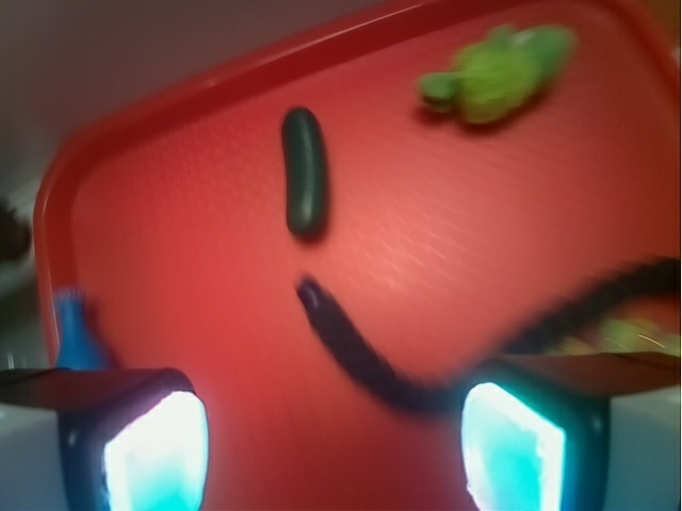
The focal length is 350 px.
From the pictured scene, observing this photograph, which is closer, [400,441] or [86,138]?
[400,441]

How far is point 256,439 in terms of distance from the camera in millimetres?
186

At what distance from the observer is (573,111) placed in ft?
0.618

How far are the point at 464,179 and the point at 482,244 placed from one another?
0.123ft

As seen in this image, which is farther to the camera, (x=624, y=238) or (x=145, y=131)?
(x=145, y=131)

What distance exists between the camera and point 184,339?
0.200 metres

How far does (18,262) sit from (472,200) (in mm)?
302

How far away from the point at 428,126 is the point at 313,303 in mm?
121

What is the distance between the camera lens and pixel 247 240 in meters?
0.204

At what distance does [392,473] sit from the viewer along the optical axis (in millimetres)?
174

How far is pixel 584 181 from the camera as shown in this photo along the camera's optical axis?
0.593ft

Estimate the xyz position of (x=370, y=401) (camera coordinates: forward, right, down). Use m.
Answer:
(0.181, 0.024, 0.073)

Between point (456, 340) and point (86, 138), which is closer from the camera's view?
point (456, 340)

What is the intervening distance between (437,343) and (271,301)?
0.091 meters

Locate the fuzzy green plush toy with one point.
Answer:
(494, 68)

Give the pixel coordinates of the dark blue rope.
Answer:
(352,347)

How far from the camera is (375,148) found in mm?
202

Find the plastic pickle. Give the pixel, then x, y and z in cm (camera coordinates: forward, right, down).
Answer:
(304, 170), at (19.5, -1.1, -5.0)

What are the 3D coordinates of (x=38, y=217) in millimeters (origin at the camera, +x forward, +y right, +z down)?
(224, -193, -29)

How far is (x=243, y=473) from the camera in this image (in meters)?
0.184
